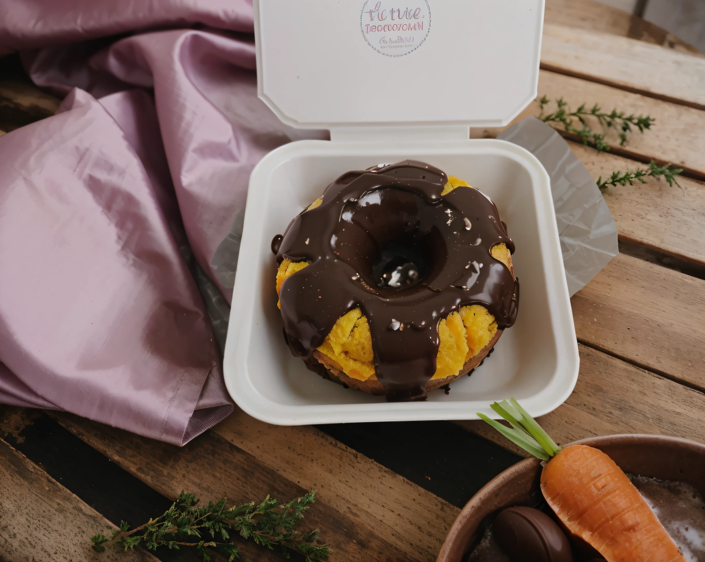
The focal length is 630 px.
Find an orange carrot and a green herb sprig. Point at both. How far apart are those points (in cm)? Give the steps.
Orange carrot: pixel (604, 507), depth ≈ 24.2 cm
Green herb sprig: pixel (220, 527), depth ≈ 27.7 cm
Gap across the image ≈ 15.7 cm
Depth gap = 27.7 - 24.2 = 3.5 cm
Straight-line distance = sqrt(gap across the image^2 + depth gap^2) = sqrt(15.7^2 + 3.5^2) = 16.1 cm
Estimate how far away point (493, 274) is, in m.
0.288
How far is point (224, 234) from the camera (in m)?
0.356
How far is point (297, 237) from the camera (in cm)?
30.4
